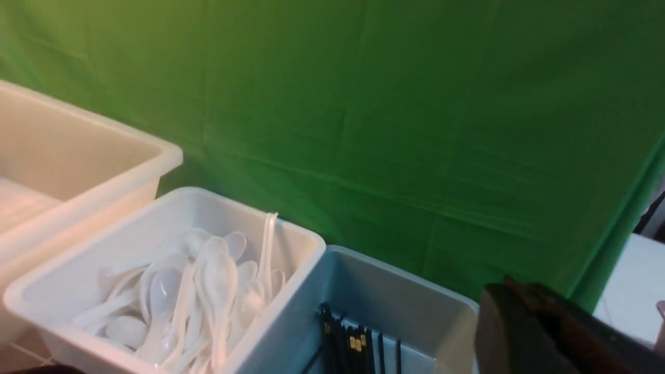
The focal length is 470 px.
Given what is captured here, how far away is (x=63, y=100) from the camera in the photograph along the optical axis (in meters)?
0.728

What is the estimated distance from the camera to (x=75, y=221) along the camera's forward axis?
0.488 m

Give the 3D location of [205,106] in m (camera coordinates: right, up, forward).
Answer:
(-0.184, 0.120, 0.634)

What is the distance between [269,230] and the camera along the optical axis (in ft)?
2.119

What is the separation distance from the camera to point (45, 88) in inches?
28.96

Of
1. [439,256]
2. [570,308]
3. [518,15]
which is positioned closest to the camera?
[570,308]

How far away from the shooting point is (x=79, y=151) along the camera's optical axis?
2.230 ft

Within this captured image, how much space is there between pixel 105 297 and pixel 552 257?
0.508 metres

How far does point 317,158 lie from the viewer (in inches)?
23.67

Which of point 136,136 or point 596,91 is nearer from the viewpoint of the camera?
point 596,91

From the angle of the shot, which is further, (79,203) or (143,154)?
(143,154)

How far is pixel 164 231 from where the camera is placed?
2.037ft

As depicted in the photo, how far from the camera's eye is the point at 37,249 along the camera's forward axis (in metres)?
0.486

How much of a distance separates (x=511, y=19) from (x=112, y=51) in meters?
0.523

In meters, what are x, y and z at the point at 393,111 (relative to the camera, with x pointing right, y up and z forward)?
(0.058, 0.096, 0.536)

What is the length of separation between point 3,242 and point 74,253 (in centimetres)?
7.3

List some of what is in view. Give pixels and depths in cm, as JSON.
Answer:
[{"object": "green cloth", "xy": [363, 104], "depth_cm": 54.7}]

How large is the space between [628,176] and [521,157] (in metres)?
0.102
